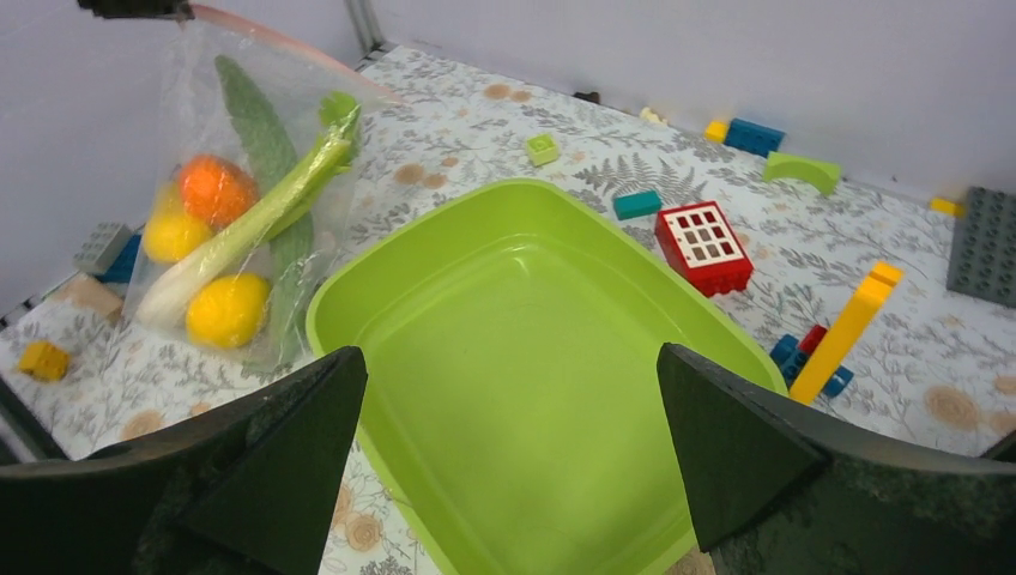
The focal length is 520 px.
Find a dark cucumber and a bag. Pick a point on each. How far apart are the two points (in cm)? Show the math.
Dark cucumber: pixel (256, 117), depth ≈ 50.6 cm
Bag: pixel (227, 180), depth ≈ 51.1 cm
Gap across the image ≈ 6.8 cm
Depth gap = 51.1 - 50.6 = 0.5 cm
Distance = sqrt(gap across the image^2 + depth gap^2) = sqrt(6.8^2 + 0.5^2) = 6.8 cm
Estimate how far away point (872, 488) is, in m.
0.06
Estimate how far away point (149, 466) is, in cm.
6.5
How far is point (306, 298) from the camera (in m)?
0.51
